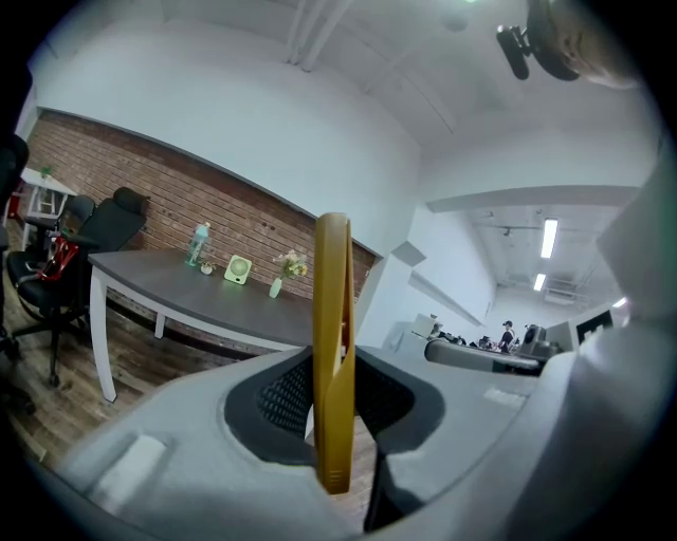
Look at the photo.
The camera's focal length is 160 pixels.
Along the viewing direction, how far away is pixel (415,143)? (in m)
1.679 meters
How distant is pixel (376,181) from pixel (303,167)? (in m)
0.737 meters
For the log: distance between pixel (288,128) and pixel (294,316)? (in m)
1.408 meters
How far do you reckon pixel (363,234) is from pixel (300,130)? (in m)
1.056 meters
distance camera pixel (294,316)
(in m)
0.830 meters
